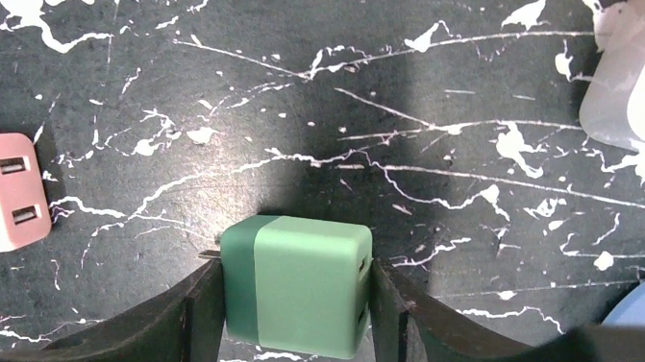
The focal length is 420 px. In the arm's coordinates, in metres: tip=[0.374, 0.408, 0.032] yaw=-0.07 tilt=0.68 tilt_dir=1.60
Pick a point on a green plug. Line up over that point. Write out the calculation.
Green plug: pixel (296, 286)
Where the gripper would land: (297, 267)
Error right in the picture ≈ 0.002 m
Error up in the picture ≈ 0.000 m
Picture right, in the arm's axes = (cos(yaw), sin(yaw)) = (cos(-0.07), sin(-0.07)) = (0.998, -0.070)
Picture up, in the arm's axes = (-sin(yaw), cos(yaw)) = (0.070, 0.998)
Move = error right × picture right + error up × picture up = 0.002 × (0.998, -0.070) + 0.000 × (0.070, 0.998) = (0.002, 0.000) m
New position = tip + move = (0.374, 0.408) + (0.002, 0.000) = (0.376, 0.408) m
Length of the move = √(0.002² + 0.000²) = 0.002 m
Already lined up (within 0.02 m)? 0.002 < 0.02, so yes
